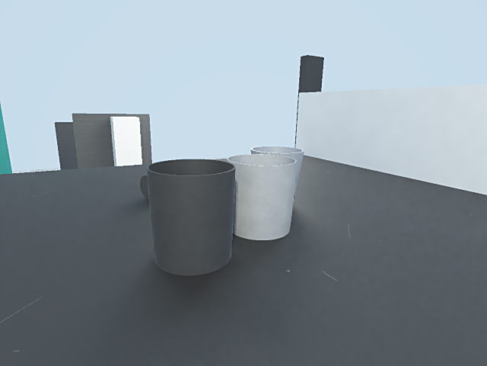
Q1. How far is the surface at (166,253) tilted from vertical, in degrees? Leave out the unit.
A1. 2

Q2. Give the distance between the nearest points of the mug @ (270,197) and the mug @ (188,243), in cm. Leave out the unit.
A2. 2.5

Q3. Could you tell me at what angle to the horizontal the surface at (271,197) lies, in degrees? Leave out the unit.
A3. 89

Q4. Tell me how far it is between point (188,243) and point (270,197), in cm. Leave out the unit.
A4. 12.4

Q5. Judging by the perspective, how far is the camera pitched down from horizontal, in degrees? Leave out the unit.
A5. 14

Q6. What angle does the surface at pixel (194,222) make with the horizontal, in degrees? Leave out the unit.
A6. 88

